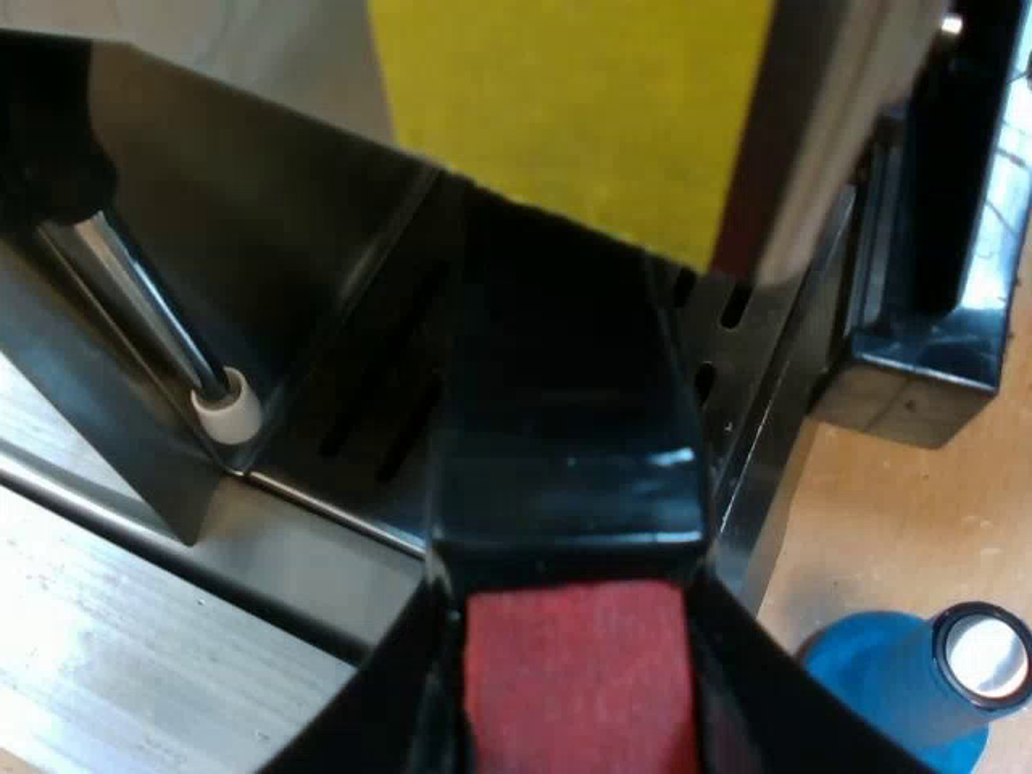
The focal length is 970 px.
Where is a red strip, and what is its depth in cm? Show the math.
Pixel: (578, 669)
Edge pixels: (465, 677), (690, 677)
Size in the image = 690 - 465 = 225 px
True size ~ 1.9 cm
Distance from the camera = focal length * true size / size in the image = 970 * 1.9 / 225 = 8.2 cm
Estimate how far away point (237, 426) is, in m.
0.217
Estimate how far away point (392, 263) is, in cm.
27.8
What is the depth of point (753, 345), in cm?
26.7
